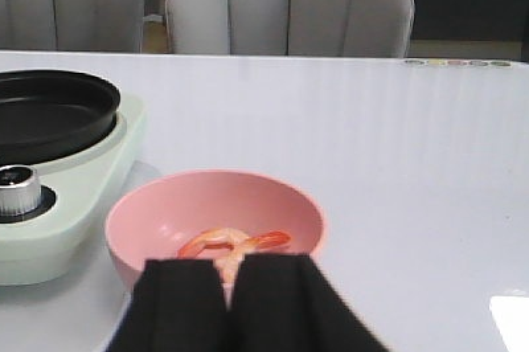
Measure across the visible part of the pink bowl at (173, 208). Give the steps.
Real span ≈ 13.3 cm
Edges: (108, 240), (314, 201)
Span in the image = sqrt((314 - 108)^2 + (240 - 201)^2) = 210 px
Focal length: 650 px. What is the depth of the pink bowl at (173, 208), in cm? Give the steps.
Depth = focal length * real span / span in the image = 650 * 13.3 / 210 = 41.2 cm
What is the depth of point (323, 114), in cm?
71.1
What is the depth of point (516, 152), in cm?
62.0
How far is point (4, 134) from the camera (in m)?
0.519
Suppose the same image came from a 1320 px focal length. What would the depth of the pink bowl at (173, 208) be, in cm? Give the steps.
Depth = focal length * real span / span in the image = 1320 * 13.3 / 210 = 83.6 cm
